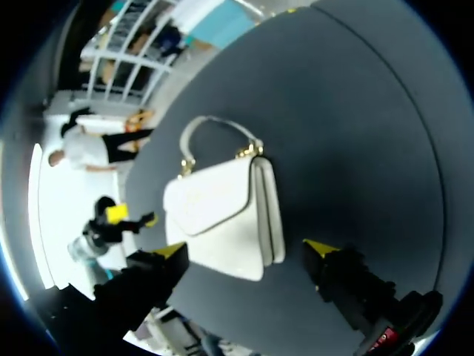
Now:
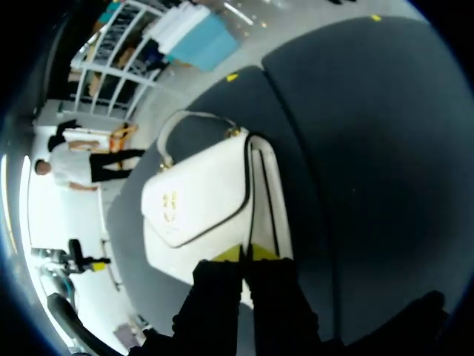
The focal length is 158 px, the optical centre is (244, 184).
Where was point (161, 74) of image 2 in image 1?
[177, 59]
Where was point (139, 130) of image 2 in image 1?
[156, 114]
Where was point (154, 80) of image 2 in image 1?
[170, 65]
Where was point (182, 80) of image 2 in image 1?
[200, 62]
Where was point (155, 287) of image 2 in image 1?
hidden
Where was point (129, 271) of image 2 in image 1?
[147, 234]
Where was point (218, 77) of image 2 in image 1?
hidden
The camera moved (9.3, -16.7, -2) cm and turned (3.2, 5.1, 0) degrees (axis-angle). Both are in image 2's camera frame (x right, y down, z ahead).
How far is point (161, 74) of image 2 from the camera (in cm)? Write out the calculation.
Same point in image 1: (177, 59)
Lens distortion: too large to triangulate
Depth ≈ 203.6 cm
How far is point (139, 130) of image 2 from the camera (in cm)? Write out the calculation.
Same point in image 1: (156, 114)
Lens distortion: too large to triangulate
Depth ≈ 224.6 cm
